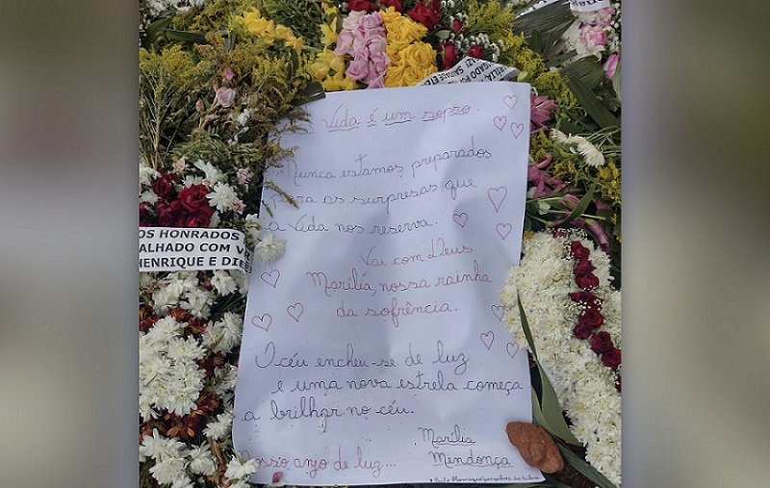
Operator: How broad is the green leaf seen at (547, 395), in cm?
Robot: 3.9 centimeters or so.
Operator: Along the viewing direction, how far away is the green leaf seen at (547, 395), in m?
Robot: About 1.022 meters.
